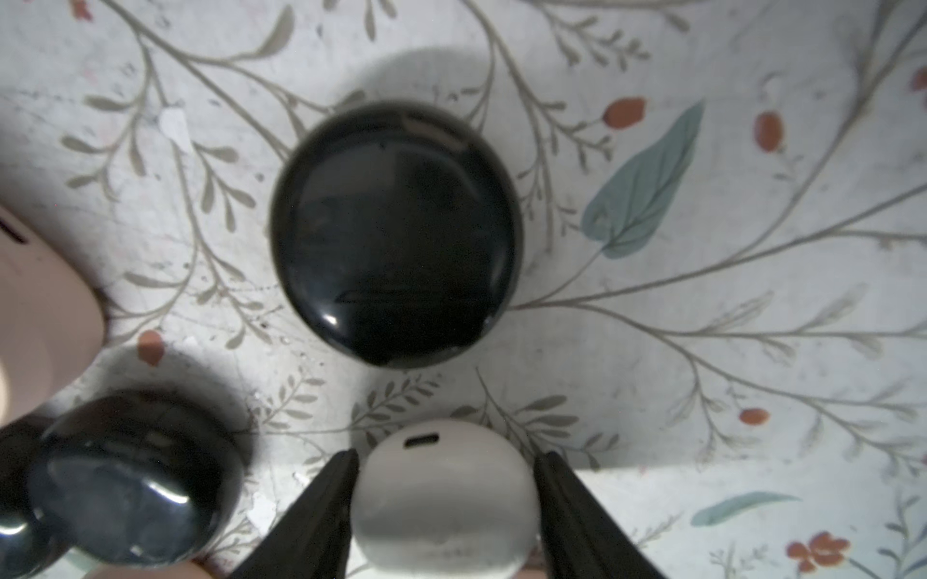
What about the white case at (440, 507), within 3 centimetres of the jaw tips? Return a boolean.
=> True
